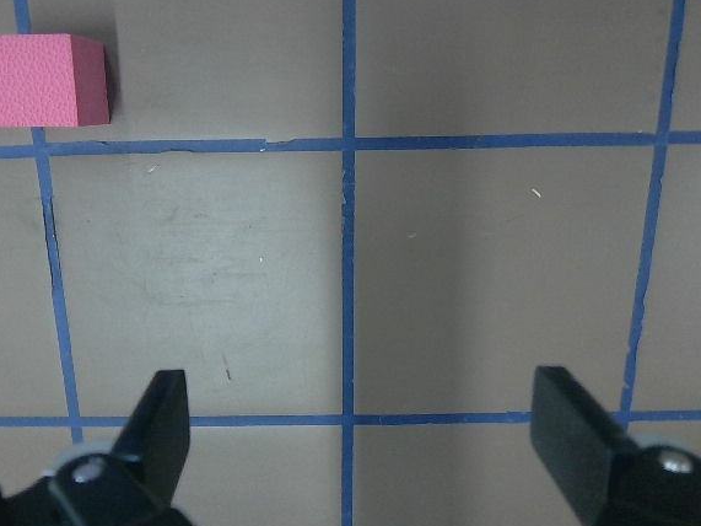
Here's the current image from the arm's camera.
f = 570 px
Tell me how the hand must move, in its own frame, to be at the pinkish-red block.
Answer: Left: 19.6 centimeters / up: 9.4 centimeters / forward: 23.6 centimeters
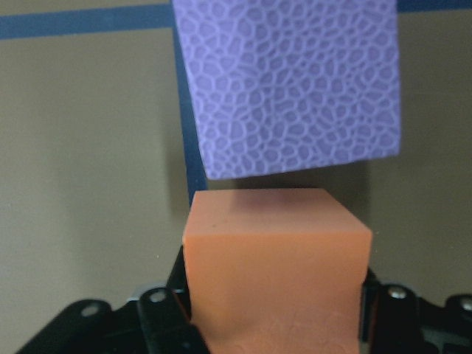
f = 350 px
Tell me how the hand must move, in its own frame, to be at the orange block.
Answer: Right: 0.1 centimeters / up: 2.0 centimeters / back: 4.1 centimeters
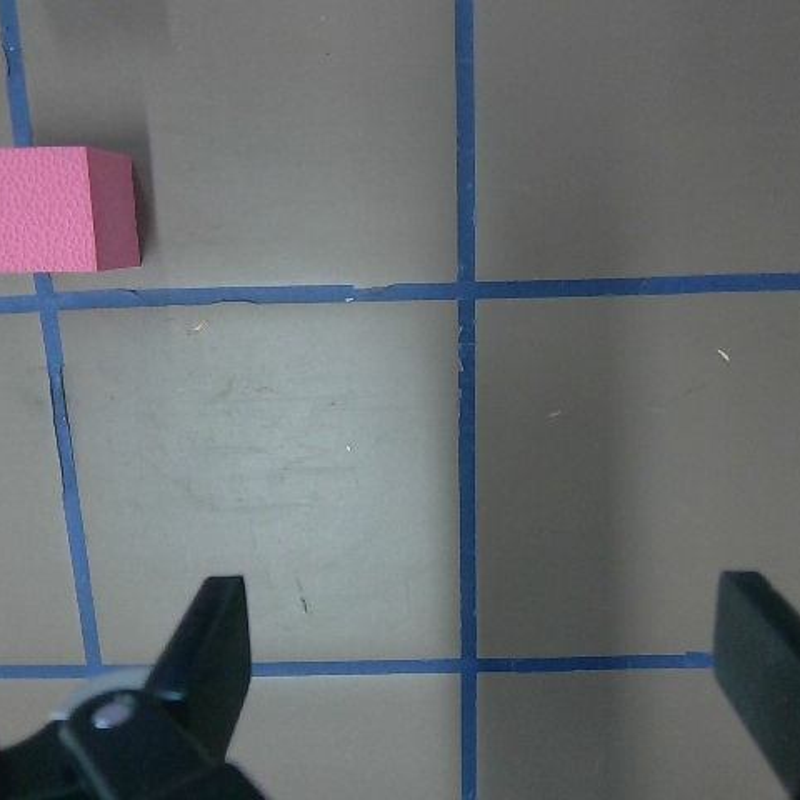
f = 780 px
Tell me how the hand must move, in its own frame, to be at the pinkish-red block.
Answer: Left: 19.6 centimeters / up: 8.3 centimeters / forward: 23.2 centimeters
